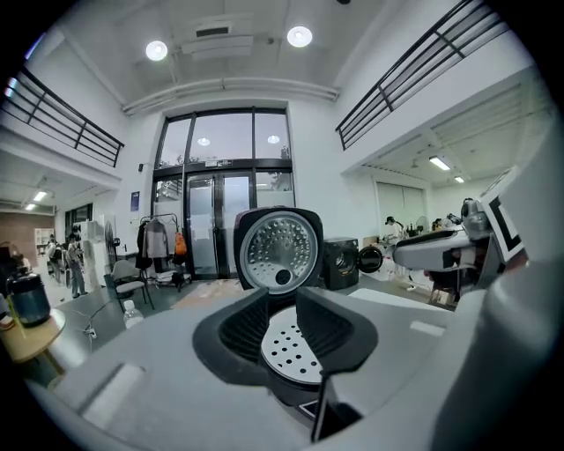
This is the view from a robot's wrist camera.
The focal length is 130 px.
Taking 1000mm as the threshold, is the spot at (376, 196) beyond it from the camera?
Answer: yes
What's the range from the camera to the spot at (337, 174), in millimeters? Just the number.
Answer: 2966
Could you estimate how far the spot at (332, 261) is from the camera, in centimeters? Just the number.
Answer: 205.0
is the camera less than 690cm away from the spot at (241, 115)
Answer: yes
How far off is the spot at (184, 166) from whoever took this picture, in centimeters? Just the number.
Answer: 256.9
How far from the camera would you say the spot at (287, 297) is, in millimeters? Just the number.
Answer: 346
